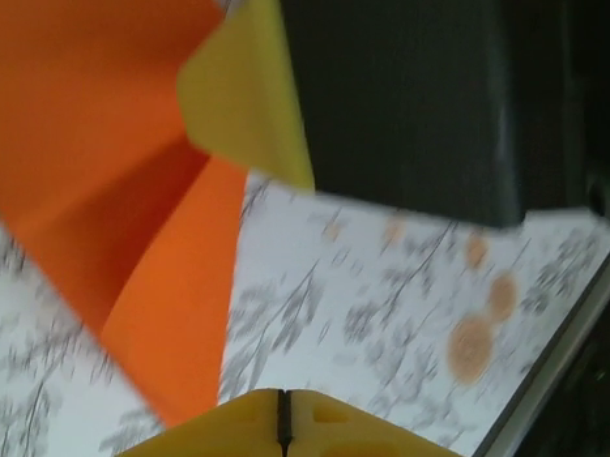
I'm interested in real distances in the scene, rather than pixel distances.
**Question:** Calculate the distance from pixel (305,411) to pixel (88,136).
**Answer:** 12.4 cm

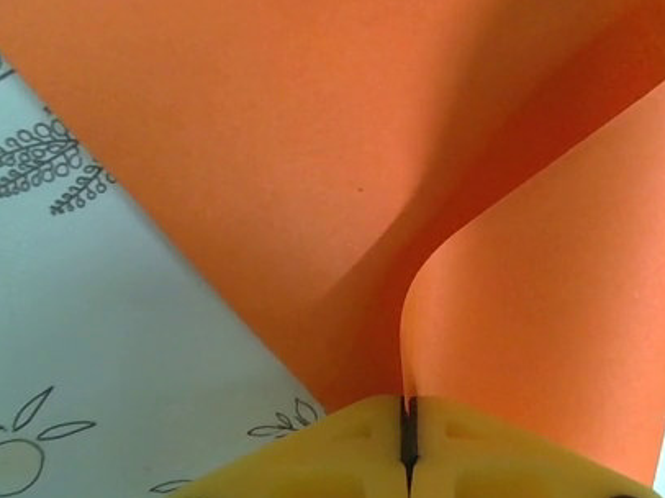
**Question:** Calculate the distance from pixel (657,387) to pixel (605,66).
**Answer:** 5.4 cm

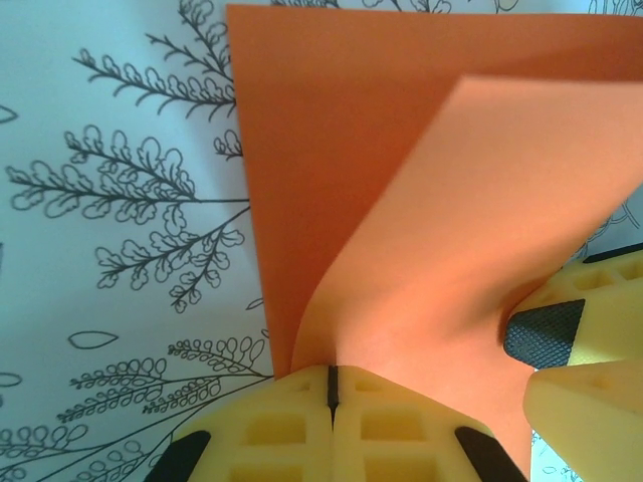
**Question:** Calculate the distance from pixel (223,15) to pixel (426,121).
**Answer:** 4.4 cm

